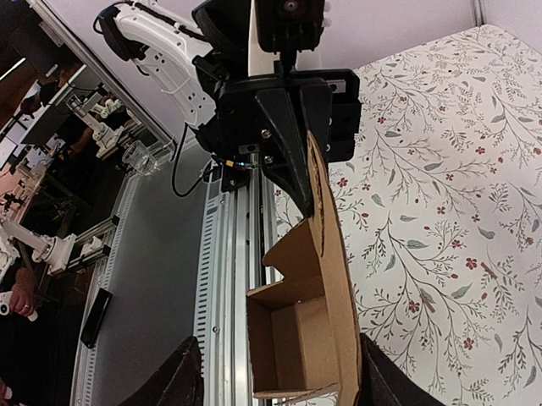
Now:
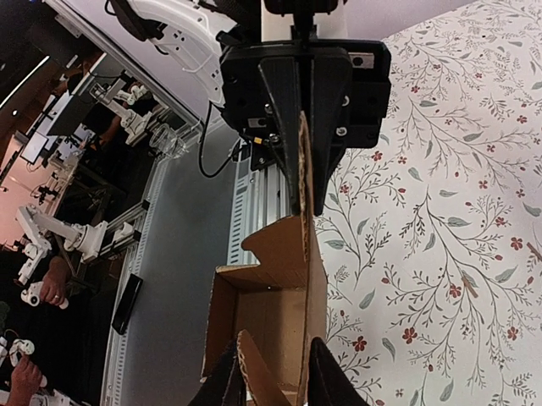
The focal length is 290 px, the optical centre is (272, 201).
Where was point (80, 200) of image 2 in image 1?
[46, 211]
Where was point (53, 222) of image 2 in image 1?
[23, 231]
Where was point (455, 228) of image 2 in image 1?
[414, 250]
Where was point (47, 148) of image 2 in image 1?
[16, 155]
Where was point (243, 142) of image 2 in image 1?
[214, 163]
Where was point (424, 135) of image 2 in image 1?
[388, 164]
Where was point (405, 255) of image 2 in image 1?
[367, 274]
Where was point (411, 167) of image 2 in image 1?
[374, 194]
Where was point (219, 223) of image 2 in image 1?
[190, 242]
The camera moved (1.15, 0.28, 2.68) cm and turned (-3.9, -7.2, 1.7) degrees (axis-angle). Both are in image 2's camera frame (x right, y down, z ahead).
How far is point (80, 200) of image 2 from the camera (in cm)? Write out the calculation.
In image 1: (46, 211)
Lens distortion: too large to triangulate
Depth ≈ 311.0 cm
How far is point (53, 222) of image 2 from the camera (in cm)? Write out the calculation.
In image 1: (23, 231)
Lens distortion: too large to triangulate
Depth ≈ 81.5 cm
